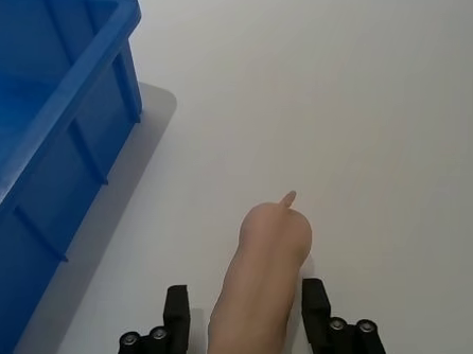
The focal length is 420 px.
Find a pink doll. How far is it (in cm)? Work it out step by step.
Position in the image: (257, 280)
Edges: (223, 283), (290, 311)
Apparent size = sqrt((290 - 223)^2 + (311 - 283)^2) = 73 px
True size ≈ 3.0 cm
Depth = focal length * true size / apparent size = 420 * 3.0 / 73 = 17.3 cm
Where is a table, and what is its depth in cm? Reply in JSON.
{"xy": [405, 95], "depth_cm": 26.6}
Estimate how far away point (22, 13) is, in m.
0.226
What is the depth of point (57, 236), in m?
0.194
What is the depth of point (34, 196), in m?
0.165
